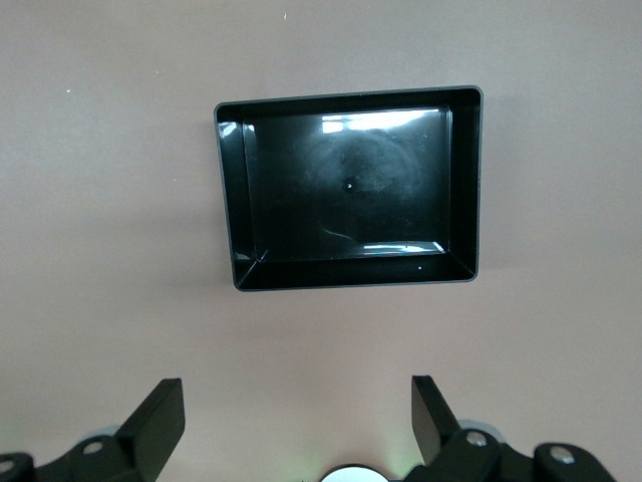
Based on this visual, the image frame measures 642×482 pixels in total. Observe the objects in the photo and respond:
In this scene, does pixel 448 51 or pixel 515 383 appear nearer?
pixel 448 51

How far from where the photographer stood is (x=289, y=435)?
691 mm

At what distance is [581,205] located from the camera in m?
0.568

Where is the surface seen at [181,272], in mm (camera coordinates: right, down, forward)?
(-230, 48, 625)

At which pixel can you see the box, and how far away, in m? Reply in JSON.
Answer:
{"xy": [461, 181], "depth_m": 0.530}

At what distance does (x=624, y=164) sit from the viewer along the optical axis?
55.1 cm

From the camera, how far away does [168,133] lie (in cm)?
57.2

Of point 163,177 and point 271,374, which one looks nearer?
point 163,177

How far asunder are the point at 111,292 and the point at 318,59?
0.492 metres

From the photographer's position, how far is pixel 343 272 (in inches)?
22.19

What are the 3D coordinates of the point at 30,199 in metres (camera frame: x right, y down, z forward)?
(-0.462, -0.068, 0.605)

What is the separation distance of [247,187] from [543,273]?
472 millimetres

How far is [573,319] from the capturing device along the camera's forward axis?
611 millimetres

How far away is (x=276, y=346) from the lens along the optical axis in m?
0.650

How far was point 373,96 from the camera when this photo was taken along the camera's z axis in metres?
0.467

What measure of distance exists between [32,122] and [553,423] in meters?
0.967

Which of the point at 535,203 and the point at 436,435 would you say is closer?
the point at 436,435

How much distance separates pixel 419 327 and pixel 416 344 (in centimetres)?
3.1
